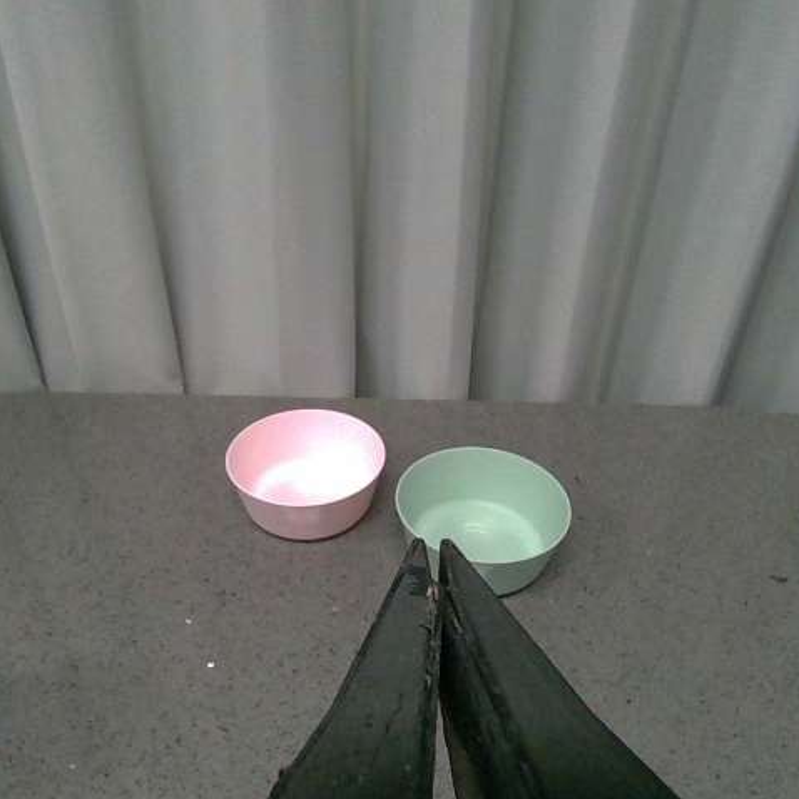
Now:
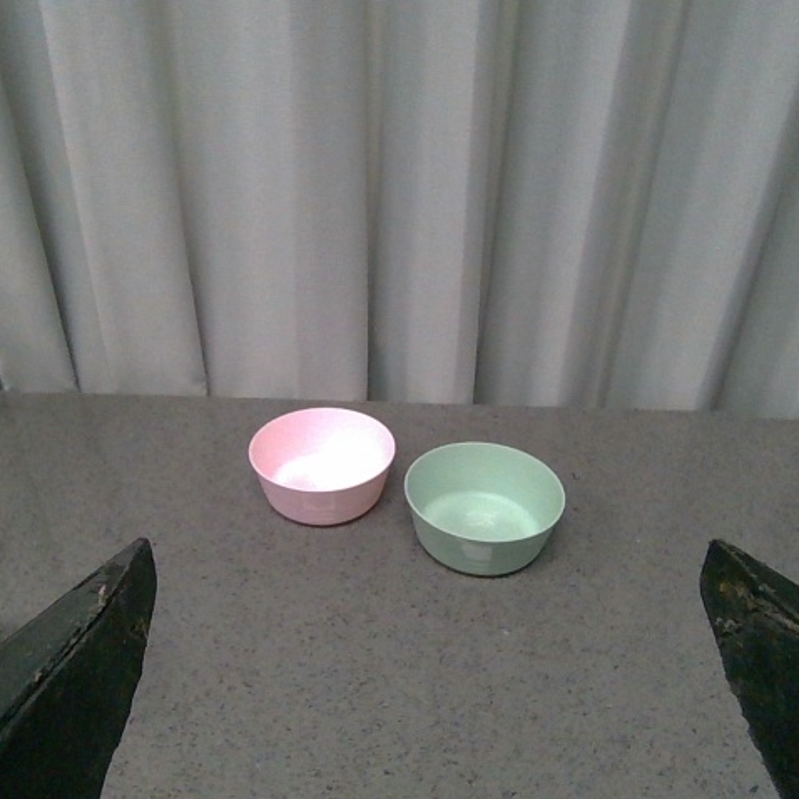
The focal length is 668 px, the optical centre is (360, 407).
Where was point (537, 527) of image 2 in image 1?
[540, 543]
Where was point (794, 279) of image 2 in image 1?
out of view
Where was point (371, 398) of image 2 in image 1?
[360, 393]
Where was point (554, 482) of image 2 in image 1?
[558, 492]
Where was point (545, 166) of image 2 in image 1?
[546, 143]
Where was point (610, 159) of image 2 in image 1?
[618, 136]
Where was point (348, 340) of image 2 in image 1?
[334, 333]
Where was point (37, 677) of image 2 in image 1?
on the gripper
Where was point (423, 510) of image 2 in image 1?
[416, 524]
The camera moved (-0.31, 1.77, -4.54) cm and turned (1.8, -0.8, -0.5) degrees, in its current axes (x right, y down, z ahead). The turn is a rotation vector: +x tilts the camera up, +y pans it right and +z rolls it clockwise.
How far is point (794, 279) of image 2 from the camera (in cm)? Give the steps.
Same point in image 1: out of view, so can't triangulate
Depth ≈ 65.7 cm
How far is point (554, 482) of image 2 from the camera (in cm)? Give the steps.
Same point in image 1: (558, 492)
Lens distortion: small
With the camera's turn undone = (558, 492) rotated by (-1.8, 0.8, 0.5) degrees = (568, 516)
Shift in y = 516 - 482 = 34 px
Pixels from centre = 516 - 407 = 109 px
Depth = (focal length · move down - pixels from centre · move ahead) / shift = (668 · 1.77 - 109 · (-4.54)) / 34 = (1182.36 - (-494.86)) / 34 = 1677.22 / 34 = 49.3 cm
